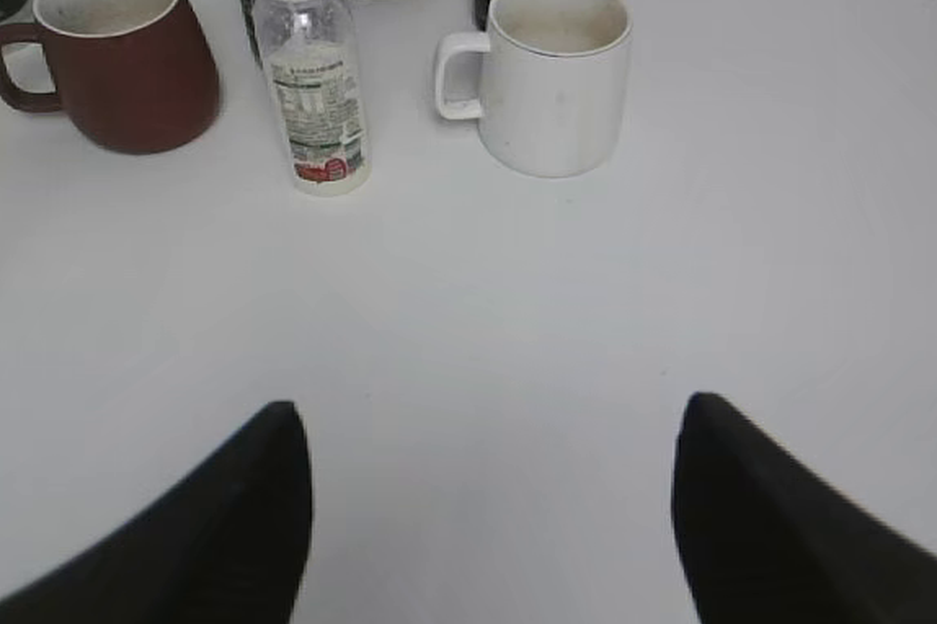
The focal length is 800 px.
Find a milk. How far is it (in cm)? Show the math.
Location: (310, 66)
Edges: (262, 69), (354, 55)
Apparent size = √((354 - 262)² + (69 - 55)²) = 93 px
Real size ≈ 4.6 cm
Depth = focal length × real size / apparent size = 800 × 4.6 / 93 = 39.6 cm
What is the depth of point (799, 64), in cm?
54.1
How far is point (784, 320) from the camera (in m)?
0.419
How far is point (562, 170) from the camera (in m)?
0.471
